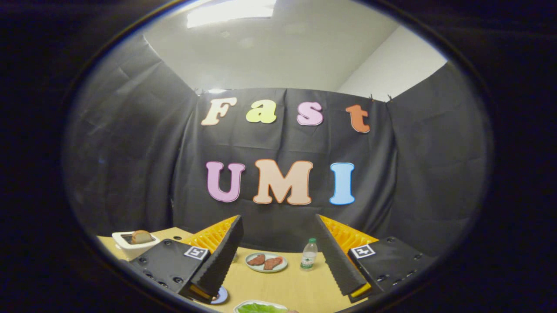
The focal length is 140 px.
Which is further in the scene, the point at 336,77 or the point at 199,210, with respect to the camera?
the point at 336,77

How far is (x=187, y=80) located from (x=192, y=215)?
267.7 centimetres

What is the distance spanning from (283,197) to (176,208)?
2.733 ft

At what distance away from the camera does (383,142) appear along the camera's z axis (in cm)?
82.6

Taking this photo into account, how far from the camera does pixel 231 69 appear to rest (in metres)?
1.77

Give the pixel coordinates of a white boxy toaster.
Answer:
[131,245]

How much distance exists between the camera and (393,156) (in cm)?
80.9

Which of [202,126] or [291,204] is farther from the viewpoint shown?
[202,126]

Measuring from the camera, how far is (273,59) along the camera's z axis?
1622 mm

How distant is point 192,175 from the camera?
892mm

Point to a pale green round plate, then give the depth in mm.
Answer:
(266,262), 514 mm

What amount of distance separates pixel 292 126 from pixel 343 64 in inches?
75.58

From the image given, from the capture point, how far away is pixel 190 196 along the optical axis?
2.822ft

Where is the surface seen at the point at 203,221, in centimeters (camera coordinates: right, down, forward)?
(-55.9, 48.0, 81.8)

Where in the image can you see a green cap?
[312,240]

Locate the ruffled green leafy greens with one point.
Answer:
(261,308)

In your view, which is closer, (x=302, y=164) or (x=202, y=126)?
(x=302, y=164)

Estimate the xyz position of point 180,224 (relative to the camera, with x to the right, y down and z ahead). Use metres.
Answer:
(-0.796, 0.562, 0.787)

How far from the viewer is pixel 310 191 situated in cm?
81.6

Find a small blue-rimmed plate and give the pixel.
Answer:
(219, 296)

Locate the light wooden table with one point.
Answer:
[283, 287]

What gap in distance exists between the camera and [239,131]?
3.023ft

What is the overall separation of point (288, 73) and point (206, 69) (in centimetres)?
143.6
